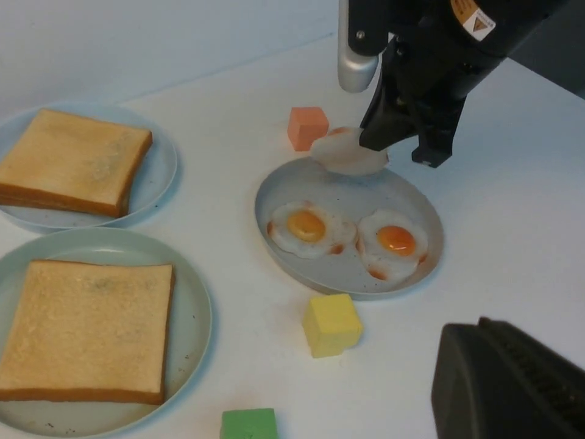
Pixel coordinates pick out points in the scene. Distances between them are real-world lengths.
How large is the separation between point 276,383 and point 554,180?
17.18 inches

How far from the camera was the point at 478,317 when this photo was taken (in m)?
0.497

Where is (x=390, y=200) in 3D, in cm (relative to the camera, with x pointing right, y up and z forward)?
(10.3, 1.9, 58.5)

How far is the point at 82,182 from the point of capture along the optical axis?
0.482m

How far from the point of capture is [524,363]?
0.101m

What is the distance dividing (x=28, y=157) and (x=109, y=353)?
0.215m

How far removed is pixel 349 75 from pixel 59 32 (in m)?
0.336

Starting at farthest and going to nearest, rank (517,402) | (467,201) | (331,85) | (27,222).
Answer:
1. (331,85)
2. (467,201)
3. (27,222)
4. (517,402)

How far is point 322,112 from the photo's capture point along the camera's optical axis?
62.9 cm

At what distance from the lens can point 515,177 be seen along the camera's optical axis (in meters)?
0.657

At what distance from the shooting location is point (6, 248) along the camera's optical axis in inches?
18.25

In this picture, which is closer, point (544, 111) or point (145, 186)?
point (145, 186)

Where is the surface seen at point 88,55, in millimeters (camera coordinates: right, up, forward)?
(-213, 171, 567)

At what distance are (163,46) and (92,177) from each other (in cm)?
21.3

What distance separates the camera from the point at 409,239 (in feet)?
1.766

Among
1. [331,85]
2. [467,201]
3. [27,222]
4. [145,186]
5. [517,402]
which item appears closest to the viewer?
[517,402]

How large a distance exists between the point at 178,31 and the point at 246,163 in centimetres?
17.6

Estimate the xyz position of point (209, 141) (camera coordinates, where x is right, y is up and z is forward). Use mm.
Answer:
(-93, 88, 616)

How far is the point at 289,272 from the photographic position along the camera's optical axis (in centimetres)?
48.9

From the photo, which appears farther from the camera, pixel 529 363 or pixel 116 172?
pixel 116 172

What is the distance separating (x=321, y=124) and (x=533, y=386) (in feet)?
1.743

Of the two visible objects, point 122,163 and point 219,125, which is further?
point 219,125

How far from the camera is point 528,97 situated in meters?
0.801
